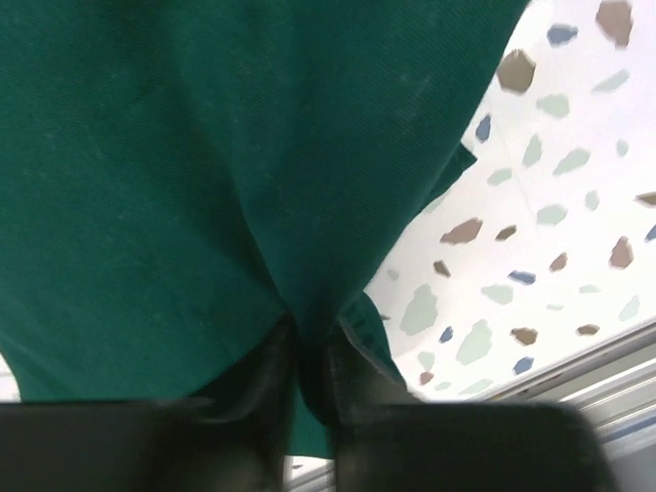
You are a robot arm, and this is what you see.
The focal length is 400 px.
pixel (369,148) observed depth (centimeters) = 13
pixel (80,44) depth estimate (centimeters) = 14
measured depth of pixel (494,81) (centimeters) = 16
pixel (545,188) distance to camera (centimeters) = 19
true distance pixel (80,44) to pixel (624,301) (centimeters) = 29
